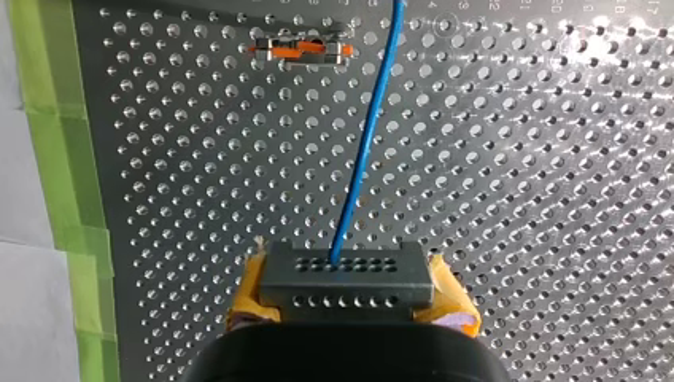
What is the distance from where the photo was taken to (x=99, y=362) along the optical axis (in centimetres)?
45.6

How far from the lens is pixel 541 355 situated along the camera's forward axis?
0.410 metres

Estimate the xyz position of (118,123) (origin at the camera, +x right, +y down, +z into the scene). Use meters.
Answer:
(-0.170, -0.062, 0.370)

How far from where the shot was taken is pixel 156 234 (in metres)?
0.401

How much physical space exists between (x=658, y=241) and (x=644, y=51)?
0.142 metres

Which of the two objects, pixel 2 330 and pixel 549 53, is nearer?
pixel 549 53

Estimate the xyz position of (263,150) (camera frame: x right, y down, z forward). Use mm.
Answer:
(-58, -41, 366)

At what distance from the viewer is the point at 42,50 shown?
0.354 meters

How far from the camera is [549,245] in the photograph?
373 mm

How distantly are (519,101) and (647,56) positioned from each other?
0.085 meters

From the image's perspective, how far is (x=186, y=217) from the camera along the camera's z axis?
0.392m

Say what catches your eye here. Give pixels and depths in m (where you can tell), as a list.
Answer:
- connector (345, 276)
- orange-tipped clip (298, 50): 0.184 m

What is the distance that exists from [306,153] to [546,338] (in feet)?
0.829

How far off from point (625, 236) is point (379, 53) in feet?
0.760

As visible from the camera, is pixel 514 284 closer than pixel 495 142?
No

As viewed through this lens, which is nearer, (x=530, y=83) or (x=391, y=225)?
(x=530, y=83)

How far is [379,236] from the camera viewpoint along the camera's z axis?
1.256 ft

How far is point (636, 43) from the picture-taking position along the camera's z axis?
1.039ft
